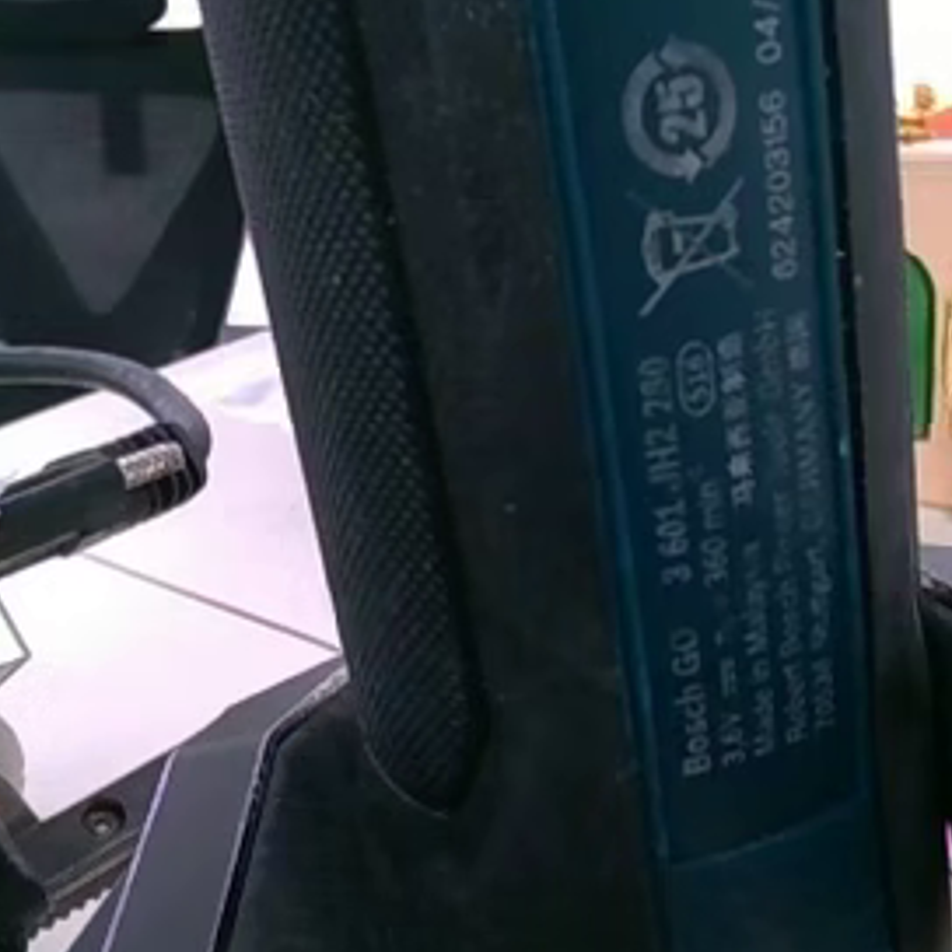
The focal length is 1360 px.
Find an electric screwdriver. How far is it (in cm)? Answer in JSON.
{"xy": [547, 5], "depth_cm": 6.0}
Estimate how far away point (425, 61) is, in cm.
6.2
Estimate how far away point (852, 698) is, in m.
0.075
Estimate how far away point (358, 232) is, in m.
0.066
